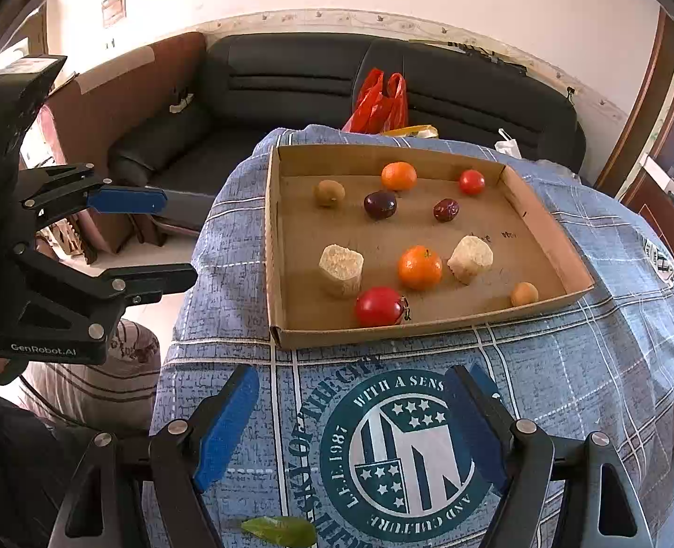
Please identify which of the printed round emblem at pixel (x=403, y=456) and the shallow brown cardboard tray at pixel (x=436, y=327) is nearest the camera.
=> The printed round emblem
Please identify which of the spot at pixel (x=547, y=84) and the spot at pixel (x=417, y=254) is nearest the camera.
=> The spot at pixel (x=417, y=254)
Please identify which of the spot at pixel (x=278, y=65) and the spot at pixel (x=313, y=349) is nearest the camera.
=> The spot at pixel (x=313, y=349)
